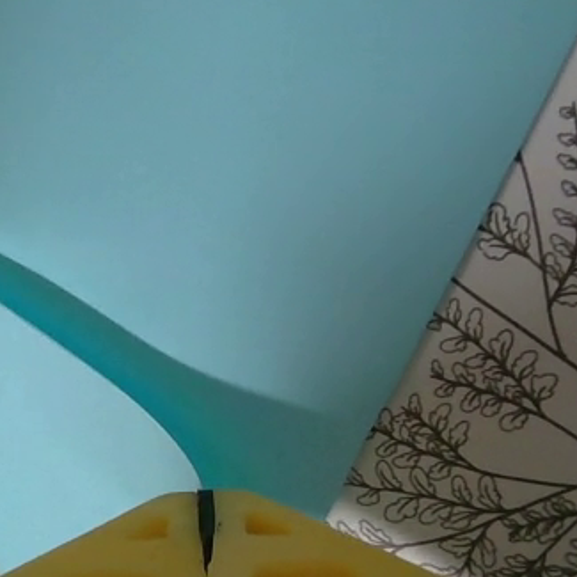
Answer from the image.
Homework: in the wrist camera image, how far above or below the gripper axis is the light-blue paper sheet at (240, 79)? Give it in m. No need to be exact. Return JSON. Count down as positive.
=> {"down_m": -0.05}
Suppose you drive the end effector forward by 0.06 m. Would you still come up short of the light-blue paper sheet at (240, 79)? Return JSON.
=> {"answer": false}
